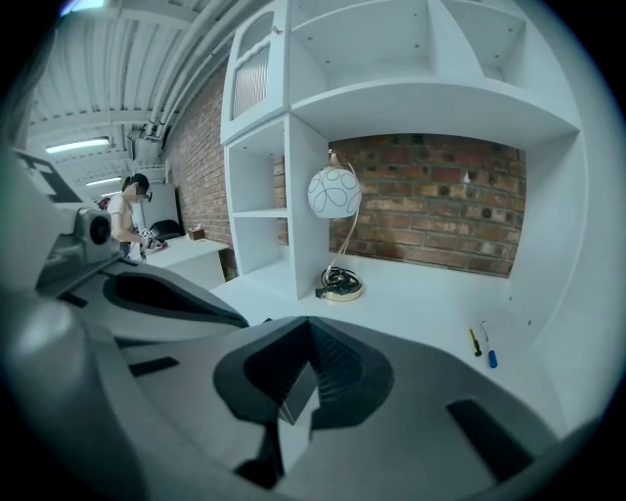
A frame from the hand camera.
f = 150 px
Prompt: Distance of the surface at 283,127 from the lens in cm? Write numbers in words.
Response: thirty-three centimetres

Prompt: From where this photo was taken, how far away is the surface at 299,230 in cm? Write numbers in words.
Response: thirty-nine centimetres

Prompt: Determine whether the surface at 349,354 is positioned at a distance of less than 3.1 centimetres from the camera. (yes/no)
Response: no

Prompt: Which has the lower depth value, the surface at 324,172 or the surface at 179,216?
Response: the surface at 324,172

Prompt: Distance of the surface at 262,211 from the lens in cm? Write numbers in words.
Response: forty-two centimetres

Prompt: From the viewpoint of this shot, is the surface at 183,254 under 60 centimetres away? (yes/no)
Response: no

